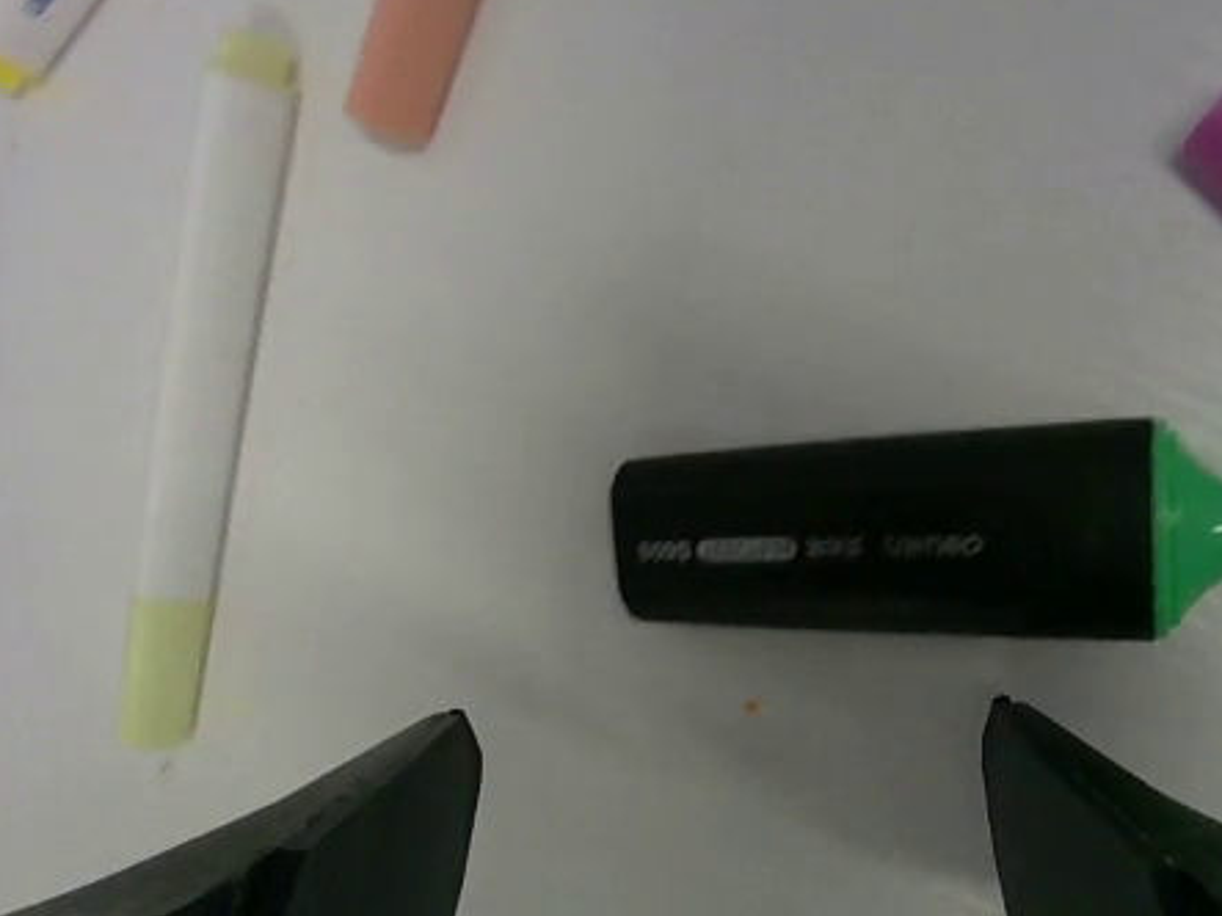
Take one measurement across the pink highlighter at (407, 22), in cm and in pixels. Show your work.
Physical span ≈ 1.3 cm
Edge pixels: (374, 12), (464, 40)
Span in the image = √((464 − 374)² + (40 − 12)²) = 94 px
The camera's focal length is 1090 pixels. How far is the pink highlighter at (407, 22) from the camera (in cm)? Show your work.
Depth = focal length × physical span / span in the image = 1090 × 1.3 / 94 = 15.1 cm
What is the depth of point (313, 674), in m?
0.188
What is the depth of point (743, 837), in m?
0.169
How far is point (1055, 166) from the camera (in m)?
0.137
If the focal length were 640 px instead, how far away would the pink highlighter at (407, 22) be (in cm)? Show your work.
Depth = focal length × physical span / span in the image = 640 × 1.3 / 94 = 8.9 cm
